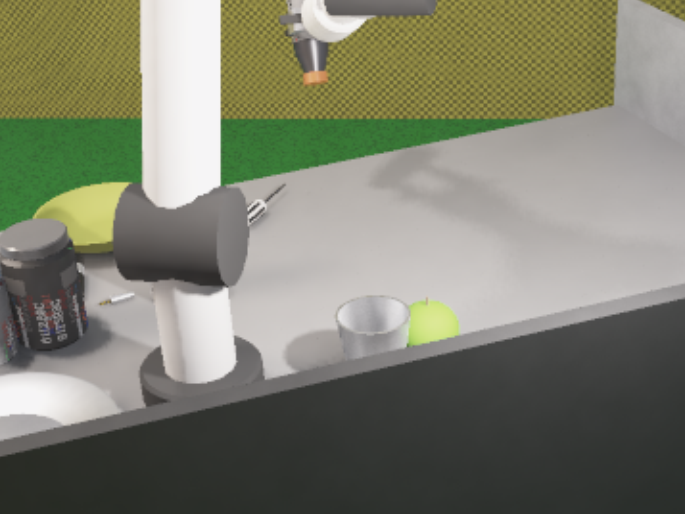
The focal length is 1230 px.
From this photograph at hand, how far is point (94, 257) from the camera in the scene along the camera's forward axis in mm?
1535

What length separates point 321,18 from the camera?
1417 millimetres

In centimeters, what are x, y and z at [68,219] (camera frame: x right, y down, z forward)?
(-36.6, -5.0, 161.1)

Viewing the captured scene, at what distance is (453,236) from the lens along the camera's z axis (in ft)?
5.002

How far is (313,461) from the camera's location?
0.968 m

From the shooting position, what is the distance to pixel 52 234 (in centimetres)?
130.9

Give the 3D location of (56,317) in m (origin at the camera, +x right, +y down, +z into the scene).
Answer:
(-0.314, 0.067, 1.324)

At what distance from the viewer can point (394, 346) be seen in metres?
1.210

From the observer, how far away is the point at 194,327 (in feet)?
3.874

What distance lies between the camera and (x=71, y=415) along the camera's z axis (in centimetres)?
122.1

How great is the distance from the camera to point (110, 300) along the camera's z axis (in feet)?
4.678

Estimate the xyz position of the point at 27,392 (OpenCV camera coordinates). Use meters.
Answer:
(-0.327, 0.141, 1.252)
